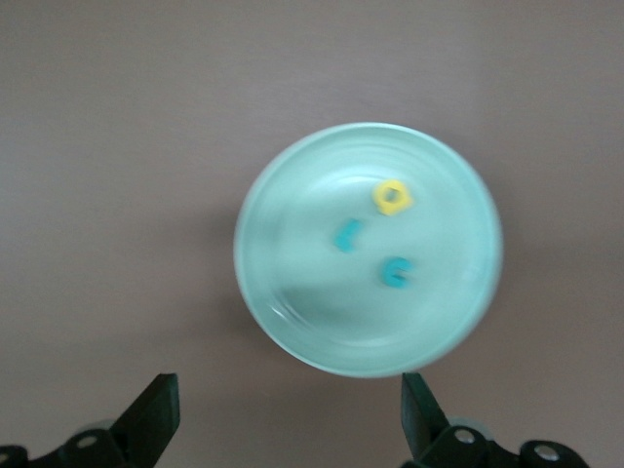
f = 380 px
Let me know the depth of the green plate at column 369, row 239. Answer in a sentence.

It's roughly 30.0 cm from the lens.

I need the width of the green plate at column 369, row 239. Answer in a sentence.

I'd put it at 20.1 cm.

